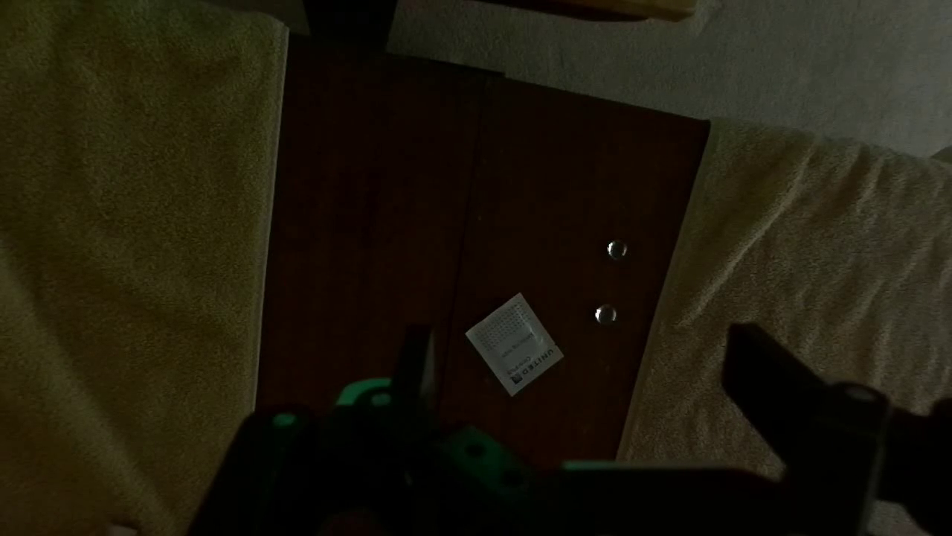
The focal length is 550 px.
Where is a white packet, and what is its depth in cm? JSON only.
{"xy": [515, 343], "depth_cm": 51.4}
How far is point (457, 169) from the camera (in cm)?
47.5
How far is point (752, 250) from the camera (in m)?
0.56
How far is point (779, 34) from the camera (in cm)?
122.7
